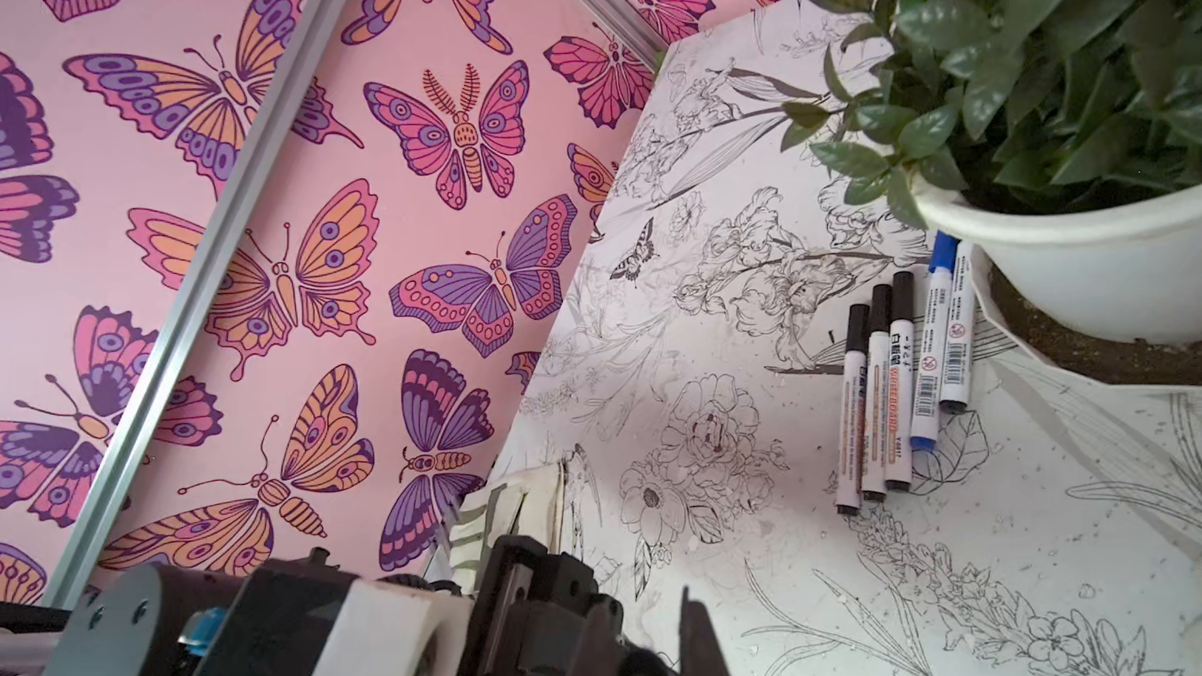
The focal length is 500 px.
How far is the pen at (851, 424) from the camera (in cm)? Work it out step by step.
Actual size ~ 13.5 cm
Edges: (847, 514), (857, 304)
Apparent size = sqrt((857 - 847)**2 + (514 - 304)**2) = 210 px
Depth = focal length * actual size / apparent size = 500 * 13.5 / 210 = 32.1 cm
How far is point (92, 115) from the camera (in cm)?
49.5
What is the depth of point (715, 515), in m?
0.403
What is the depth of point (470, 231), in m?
0.707
